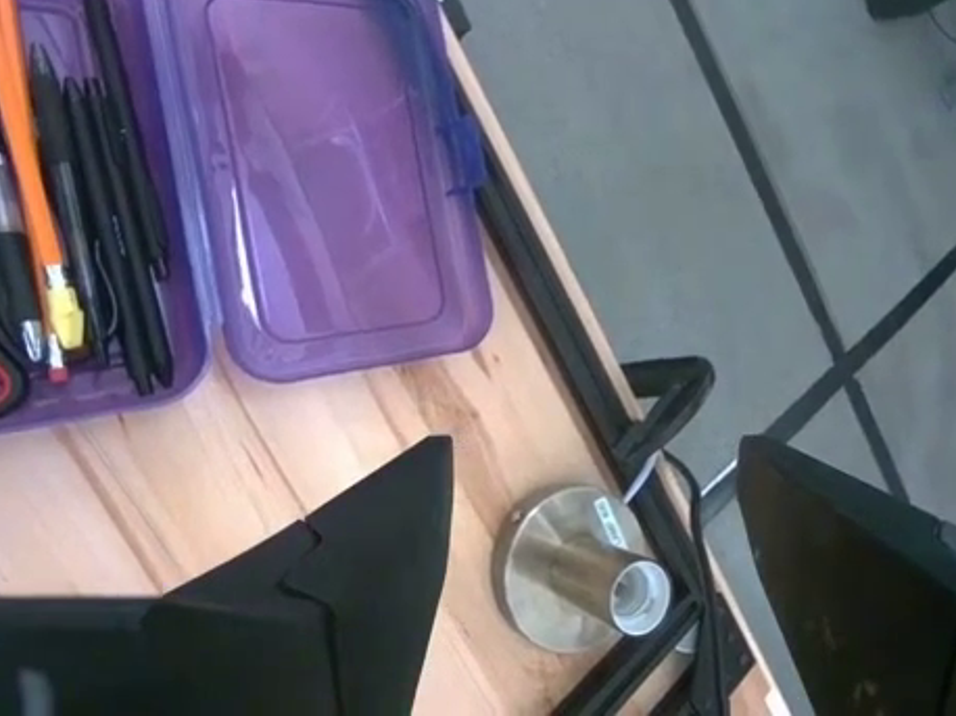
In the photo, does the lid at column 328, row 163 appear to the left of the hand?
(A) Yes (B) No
A
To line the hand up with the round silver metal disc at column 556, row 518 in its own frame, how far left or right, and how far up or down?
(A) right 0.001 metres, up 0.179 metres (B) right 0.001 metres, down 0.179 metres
B
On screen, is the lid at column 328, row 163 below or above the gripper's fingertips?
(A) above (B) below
A
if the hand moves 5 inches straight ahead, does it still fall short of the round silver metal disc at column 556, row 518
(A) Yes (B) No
A
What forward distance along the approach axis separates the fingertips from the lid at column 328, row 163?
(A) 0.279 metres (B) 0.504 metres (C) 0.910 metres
A
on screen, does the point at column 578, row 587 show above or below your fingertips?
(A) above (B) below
B
